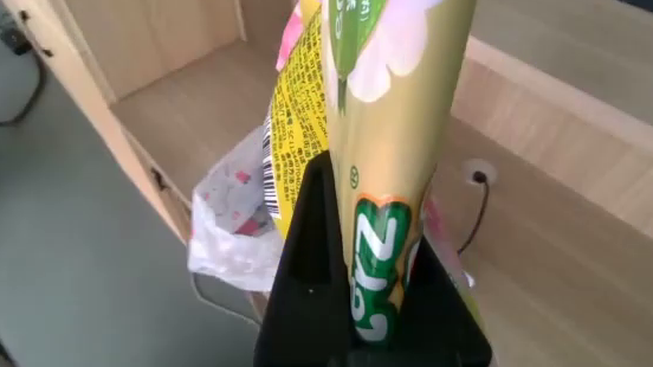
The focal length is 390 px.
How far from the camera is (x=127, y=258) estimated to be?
128.4cm

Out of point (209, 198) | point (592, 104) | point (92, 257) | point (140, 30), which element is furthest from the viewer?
point (92, 257)

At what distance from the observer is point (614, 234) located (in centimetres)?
57.7

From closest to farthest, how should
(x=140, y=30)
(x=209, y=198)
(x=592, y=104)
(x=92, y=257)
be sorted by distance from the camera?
1. (x=592, y=104)
2. (x=209, y=198)
3. (x=140, y=30)
4. (x=92, y=257)

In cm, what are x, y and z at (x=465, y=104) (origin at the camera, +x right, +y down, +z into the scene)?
(23.7, -13.6, 67.5)

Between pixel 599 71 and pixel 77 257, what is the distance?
58.99 inches

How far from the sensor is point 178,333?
115.5 cm

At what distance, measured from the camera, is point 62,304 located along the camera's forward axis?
1203 mm

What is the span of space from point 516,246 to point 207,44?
682mm

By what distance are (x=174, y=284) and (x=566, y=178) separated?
3.698ft

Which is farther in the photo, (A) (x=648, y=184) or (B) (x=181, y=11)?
(B) (x=181, y=11)

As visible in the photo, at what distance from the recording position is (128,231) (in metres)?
1.34

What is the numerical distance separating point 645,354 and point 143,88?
901 millimetres

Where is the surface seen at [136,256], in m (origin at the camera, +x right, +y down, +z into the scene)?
(-0.658, 0.251, 1.289)

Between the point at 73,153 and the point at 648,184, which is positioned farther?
the point at 73,153

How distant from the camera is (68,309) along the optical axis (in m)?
1.19

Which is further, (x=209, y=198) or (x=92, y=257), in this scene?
(x=92, y=257)

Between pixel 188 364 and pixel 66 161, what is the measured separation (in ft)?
3.26

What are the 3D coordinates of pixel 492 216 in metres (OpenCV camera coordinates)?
(0.253, 0.050, 0.602)

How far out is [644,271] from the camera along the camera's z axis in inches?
21.40

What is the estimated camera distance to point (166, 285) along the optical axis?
1235 mm

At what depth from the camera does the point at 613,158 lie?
53.8 centimetres

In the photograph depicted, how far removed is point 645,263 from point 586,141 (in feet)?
0.61
